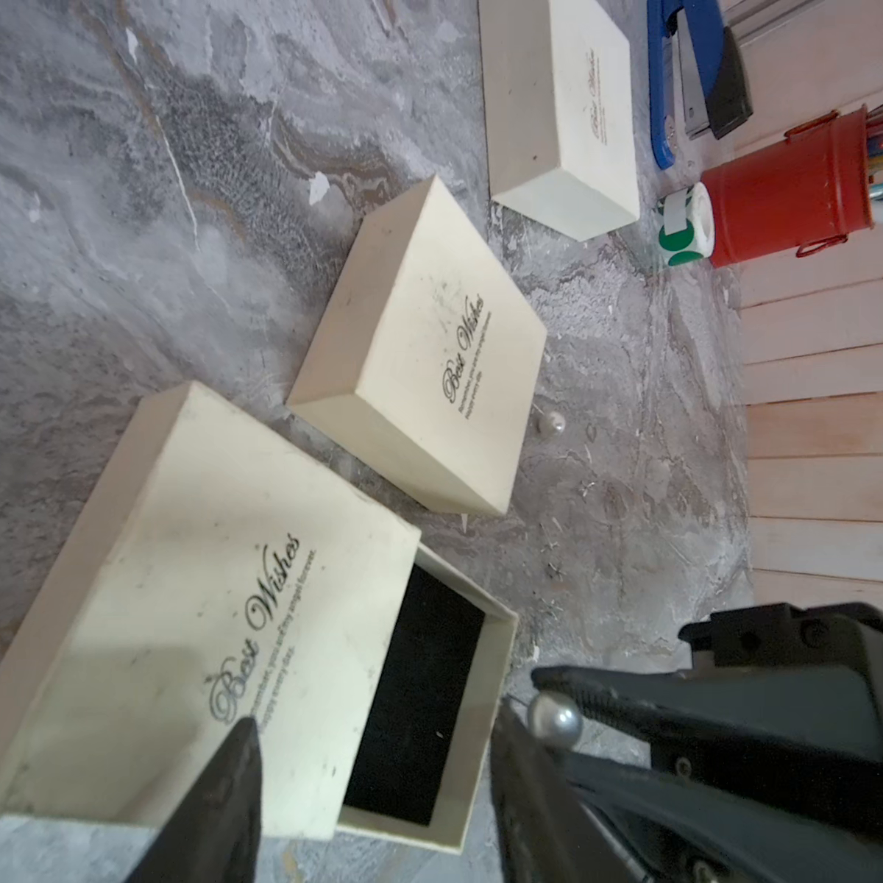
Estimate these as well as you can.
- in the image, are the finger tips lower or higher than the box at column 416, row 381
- Lower
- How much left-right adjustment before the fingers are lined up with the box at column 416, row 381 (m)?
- Right by 0.01m
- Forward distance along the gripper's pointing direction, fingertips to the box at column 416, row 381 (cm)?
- About 8cm
